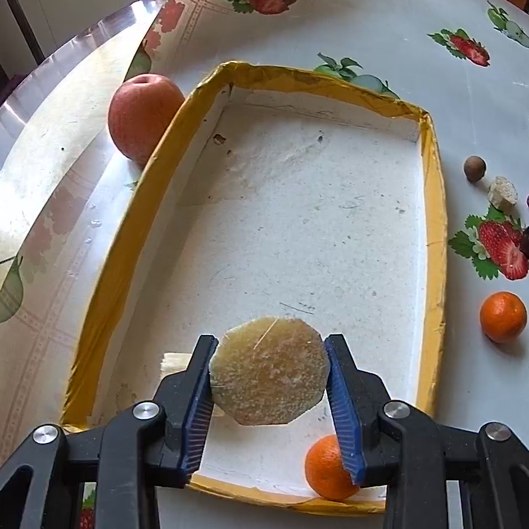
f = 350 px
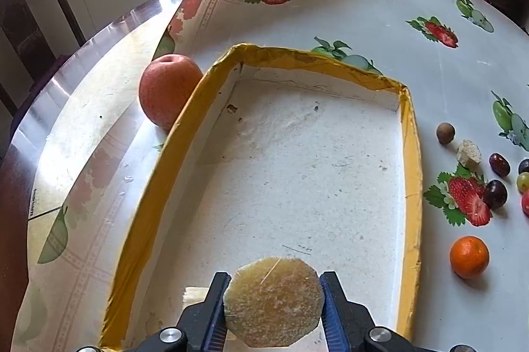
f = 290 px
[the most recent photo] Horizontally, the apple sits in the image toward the left.
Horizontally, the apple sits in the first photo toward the left.
